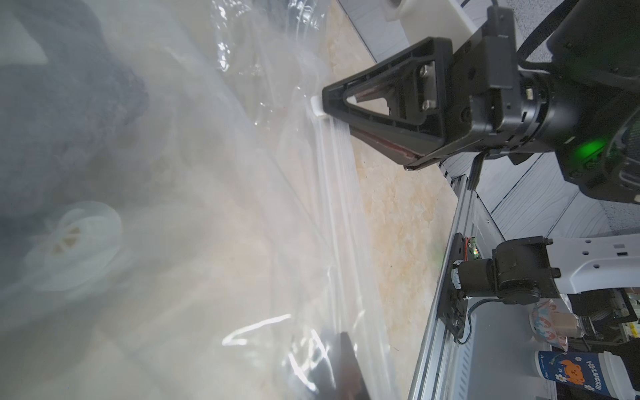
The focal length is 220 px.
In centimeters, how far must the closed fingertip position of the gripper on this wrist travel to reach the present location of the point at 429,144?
11.7

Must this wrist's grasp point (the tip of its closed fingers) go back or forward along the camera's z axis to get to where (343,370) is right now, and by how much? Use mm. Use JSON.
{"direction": "back", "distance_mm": 25}

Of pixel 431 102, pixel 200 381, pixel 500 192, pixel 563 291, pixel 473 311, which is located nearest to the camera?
pixel 431 102

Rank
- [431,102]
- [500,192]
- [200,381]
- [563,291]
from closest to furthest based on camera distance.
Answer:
[431,102] → [200,381] → [563,291] → [500,192]

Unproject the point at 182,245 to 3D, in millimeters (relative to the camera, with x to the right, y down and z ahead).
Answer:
(-115, 30, 181)

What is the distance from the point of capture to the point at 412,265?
0.38 m

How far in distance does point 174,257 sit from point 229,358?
8.8cm

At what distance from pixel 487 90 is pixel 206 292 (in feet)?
0.75

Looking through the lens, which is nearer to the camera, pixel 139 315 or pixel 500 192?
pixel 139 315

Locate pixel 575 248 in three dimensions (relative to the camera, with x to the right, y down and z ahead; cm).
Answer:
(33.2, 5.1, 29.5)

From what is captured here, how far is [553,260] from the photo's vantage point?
0.31 metres

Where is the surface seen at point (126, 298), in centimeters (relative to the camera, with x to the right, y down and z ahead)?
(-13.9, 6.0, 15.6)

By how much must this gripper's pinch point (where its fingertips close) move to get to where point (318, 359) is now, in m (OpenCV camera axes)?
(-0.006, 0.081, 0.111)

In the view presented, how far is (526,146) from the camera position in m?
0.17

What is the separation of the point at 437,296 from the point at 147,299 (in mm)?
412

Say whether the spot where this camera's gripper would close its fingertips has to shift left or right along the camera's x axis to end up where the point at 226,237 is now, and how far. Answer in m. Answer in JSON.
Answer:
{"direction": "left", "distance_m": 0.089}

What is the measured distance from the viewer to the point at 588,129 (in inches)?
6.20

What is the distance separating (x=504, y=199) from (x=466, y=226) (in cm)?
20.5

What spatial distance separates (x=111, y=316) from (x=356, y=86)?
0.22 m

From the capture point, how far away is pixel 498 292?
36.2cm

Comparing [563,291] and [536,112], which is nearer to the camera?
[536,112]

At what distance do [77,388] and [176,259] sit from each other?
0.08 m

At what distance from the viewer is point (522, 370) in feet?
1.68

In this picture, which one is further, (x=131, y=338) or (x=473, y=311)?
(x=473, y=311)

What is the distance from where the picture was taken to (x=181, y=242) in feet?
0.59

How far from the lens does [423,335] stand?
1.146 feet

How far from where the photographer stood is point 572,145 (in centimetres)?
16.5
